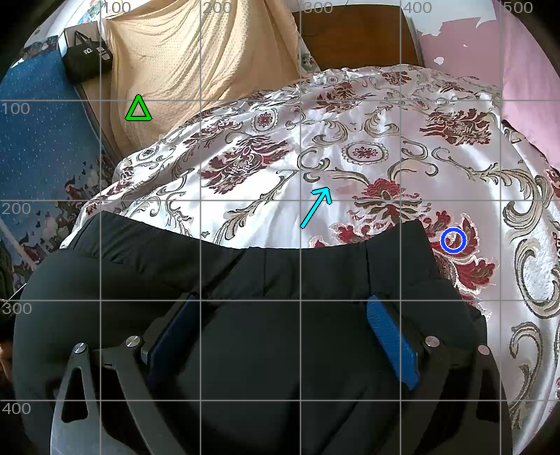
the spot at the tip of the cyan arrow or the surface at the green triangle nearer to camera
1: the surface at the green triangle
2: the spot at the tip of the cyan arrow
2
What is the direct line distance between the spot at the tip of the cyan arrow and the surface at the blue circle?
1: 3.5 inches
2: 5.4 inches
2
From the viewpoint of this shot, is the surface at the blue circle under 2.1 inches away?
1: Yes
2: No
2
